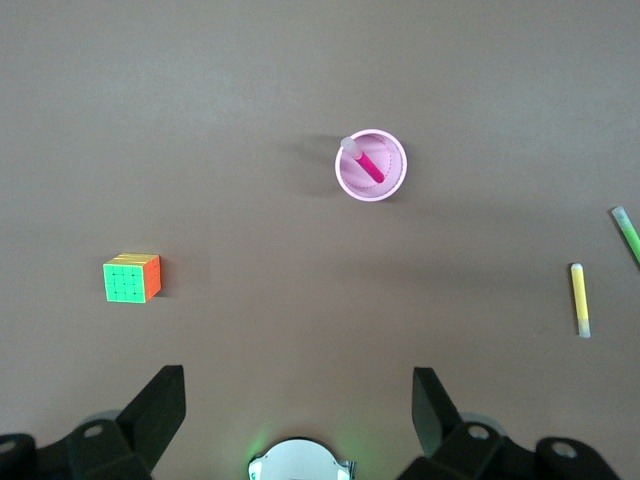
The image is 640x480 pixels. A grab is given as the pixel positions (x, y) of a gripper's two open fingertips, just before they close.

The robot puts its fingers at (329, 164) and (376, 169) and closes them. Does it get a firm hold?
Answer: Yes

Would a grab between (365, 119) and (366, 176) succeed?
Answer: Yes

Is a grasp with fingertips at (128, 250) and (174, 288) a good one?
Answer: No

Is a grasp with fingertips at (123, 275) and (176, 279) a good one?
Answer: No

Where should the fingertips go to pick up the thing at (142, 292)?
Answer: [[114, 254], [158, 295]]

